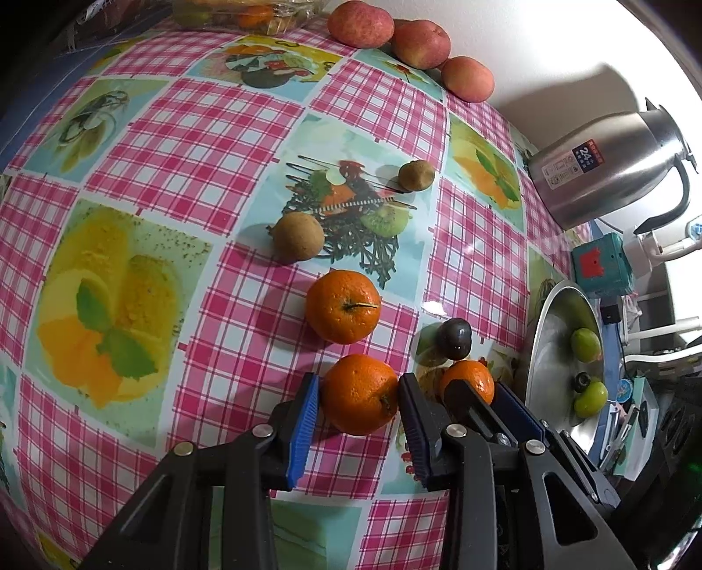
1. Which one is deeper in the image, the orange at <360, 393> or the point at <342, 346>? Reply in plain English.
In this photo, of the point at <342, 346> and the orange at <360, 393>, the more distant one is the point at <342, 346>.
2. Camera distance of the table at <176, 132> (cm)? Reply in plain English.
The distance from the camera to the table at <176, 132> is 12.3 cm.
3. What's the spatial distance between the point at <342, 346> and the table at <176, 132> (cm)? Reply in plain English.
As the crow flies, the point at <342, 346> to the table at <176, 132> is 18.3 cm.
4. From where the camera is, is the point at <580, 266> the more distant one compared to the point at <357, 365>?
yes
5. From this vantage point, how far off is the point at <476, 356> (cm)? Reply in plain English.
The point at <476, 356> has a depth from the camera of 18.4 cm.
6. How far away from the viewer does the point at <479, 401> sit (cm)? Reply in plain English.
The camera is separated from the point at <479, 401> by 12.3 cm.
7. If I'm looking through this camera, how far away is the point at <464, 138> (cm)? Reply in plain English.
The depth of the point at <464, 138> is 22.9 cm.
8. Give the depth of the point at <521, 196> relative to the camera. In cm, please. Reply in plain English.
In camera coordinates, the point at <521, 196> has a depth of 25.4 cm.
